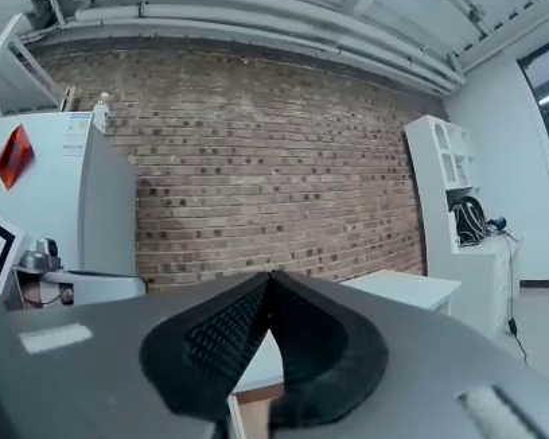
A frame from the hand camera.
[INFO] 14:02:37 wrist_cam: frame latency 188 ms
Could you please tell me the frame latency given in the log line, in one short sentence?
The frame latency in the log line is 188 ms.
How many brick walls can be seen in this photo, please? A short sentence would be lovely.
There is one brick wall in view.
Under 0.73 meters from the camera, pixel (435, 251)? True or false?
false
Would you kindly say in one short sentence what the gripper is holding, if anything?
The gripper doesn't appear to be holding anything.
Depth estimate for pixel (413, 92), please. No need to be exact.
1.8 meters
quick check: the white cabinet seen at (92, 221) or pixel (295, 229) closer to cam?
the white cabinet seen at (92, 221)
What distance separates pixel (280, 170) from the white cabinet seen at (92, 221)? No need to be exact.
1.0 meters
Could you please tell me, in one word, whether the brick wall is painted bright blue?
No
